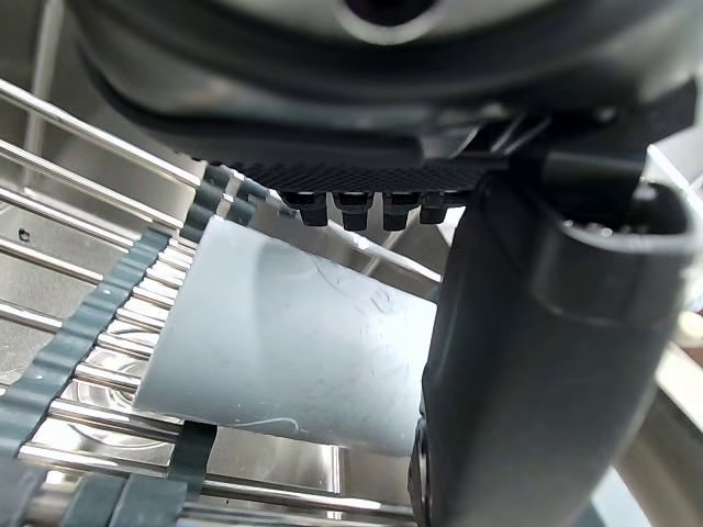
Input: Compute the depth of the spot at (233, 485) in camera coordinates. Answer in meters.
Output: 0.120 meters.
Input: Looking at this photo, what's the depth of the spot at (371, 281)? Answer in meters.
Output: 0.142 meters.
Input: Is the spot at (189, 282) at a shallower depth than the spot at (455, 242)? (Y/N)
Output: N.
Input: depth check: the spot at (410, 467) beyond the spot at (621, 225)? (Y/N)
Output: Y.
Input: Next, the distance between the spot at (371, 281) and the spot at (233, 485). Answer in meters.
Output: 0.093 meters.
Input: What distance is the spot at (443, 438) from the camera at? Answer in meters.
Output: 0.063 meters.
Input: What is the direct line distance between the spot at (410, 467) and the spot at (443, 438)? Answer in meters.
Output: 0.020 meters.
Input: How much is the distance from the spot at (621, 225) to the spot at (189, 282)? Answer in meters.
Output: 0.110 meters.
